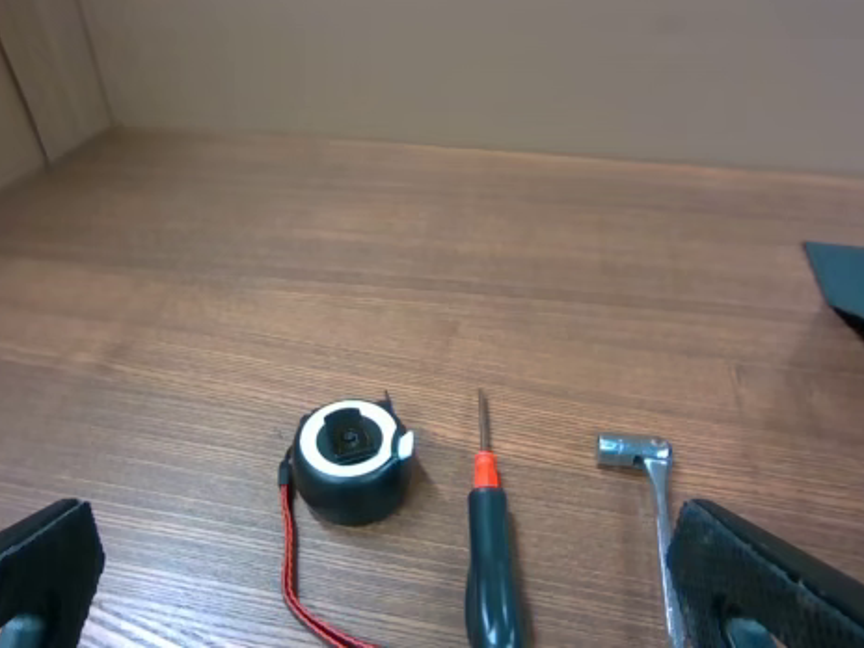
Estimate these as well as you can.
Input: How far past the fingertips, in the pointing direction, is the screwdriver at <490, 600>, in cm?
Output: 8.5
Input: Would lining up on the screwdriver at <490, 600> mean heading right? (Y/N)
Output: Y
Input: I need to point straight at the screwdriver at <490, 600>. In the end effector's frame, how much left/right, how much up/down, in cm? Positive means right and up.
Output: 3.8, -12.4
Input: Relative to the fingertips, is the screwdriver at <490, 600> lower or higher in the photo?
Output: lower
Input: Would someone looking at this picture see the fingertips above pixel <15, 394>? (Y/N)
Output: N
